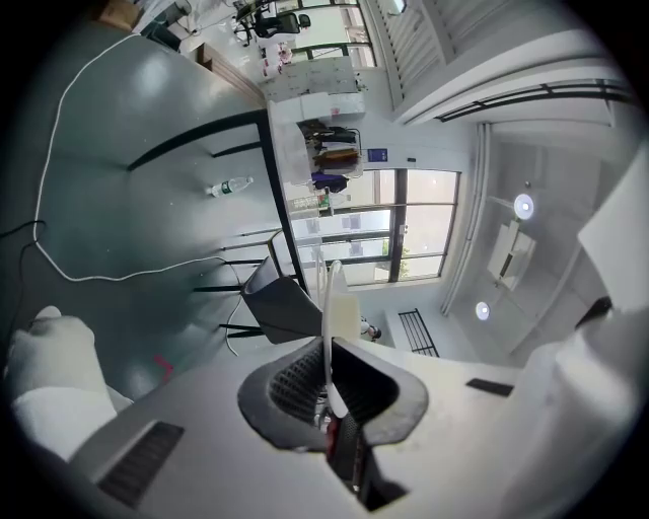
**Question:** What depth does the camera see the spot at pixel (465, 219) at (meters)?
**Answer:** Around 3.463 meters.

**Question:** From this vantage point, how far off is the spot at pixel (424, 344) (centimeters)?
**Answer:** That's 386.2 centimeters.

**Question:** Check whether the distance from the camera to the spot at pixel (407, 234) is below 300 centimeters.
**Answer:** no

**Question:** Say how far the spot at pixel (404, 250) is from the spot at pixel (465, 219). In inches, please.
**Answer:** Roughly 83.1 inches in a straight line.

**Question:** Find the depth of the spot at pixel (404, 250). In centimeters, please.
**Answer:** Estimated at 449.4 centimeters.

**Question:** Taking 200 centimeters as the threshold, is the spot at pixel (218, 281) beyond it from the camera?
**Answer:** no

